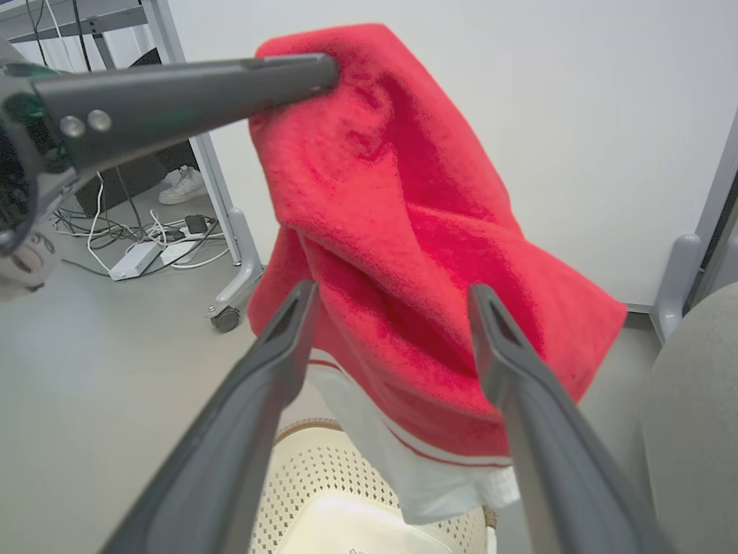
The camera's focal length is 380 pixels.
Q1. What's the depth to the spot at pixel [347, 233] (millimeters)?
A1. 112 mm

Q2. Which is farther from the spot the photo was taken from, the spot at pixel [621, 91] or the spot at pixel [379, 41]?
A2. the spot at pixel [621, 91]

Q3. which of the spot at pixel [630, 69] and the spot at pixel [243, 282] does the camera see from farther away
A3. the spot at pixel [243, 282]

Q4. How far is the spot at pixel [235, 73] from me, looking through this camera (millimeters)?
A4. 105 mm

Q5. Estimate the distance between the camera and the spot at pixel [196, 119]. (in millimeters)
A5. 105 mm

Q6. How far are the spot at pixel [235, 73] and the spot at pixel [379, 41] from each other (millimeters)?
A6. 44 mm

